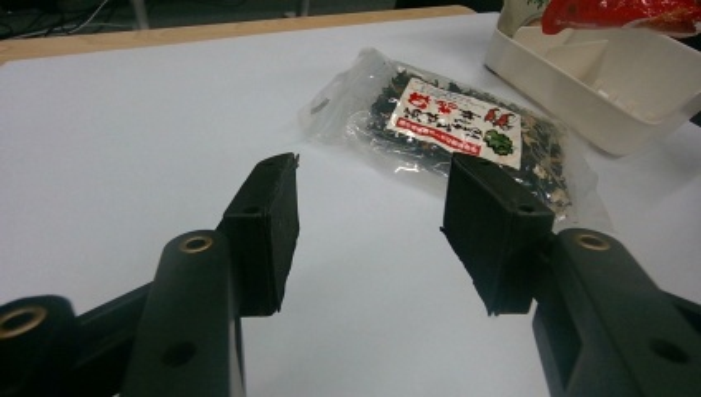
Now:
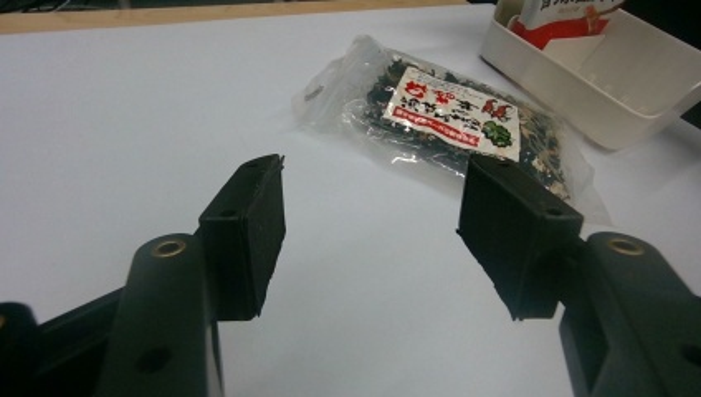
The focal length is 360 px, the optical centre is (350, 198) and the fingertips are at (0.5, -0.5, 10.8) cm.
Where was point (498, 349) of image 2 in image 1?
[492, 355]
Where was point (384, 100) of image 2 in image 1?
[387, 111]
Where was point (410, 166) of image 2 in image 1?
[413, 175]
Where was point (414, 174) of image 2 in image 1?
[416, 183]
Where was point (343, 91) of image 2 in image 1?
[347, 104]
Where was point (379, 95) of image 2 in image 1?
[383, 106]
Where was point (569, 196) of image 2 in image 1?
[571, 202]
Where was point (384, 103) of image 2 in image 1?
[387, 114]
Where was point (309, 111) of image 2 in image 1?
[315, 124]
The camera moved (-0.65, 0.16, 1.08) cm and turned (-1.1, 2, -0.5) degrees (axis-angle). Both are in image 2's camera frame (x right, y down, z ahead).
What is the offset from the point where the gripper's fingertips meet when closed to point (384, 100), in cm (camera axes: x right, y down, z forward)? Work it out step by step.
Match in image 1: (387, 111)
Lens distortion: small
Without the rotation = (387, 111) rotated by (1.1, -2, 0.5) degrees = (375, 104)
Parallax in x = 375 - 384 = -9 px, too small to triangulate
Depth ≈ 32.7 cm
Right of the camera = (x - centre x) × depth / focal length = (384 - 350) × 32.7 / 360 = 3.1 cm
Down from the camera = (y - centre y) × depth / focal length = (100 - 198) × 32.7 / 360 = -8.9 cm
From the fingertips = (right, down, depth) - fingertips = (3.1, -8.9, 32.7) - (0.5, -0.5, 10.8) = (2.6, -8.4, 21.9) cm
Would closing now pinch that exact spot? no
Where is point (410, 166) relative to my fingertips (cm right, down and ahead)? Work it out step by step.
Match in image 1: (413, 175)
Lens distortion: small
Without the rotation = (413, 175) rotated by (1.1, -2, 0.5) degrees = (400, 169)
Parallax in x = 400 - 410 = -10 px
Pixels from centre = 400 - 350 = 50 px
Depth = (focal length × move right - pixels from centre × move ahead) / parallax = (360 × (-0.65) - 50 × 1.08) / (-10) = (-234 - 54) / (-10) = -288 / (-10) = 28.8 cm
Right of the camera = (x - centre x) × depth / focal length = (410 - 350) × 28.8 / 360 = 4.8 cm
Down from the camera = (y - centre y) × depth / focal length = (166 - 198) × 28.8 / 360 = -2.6 cm
From the fingertips = (right, down, depth) - fingertips = (4.8, -2.6, 28.8) - (0.5, -0.5, 10.8) = (4.3, -2.1, 18.0) cm
Would closing now pinch that exact spot? no
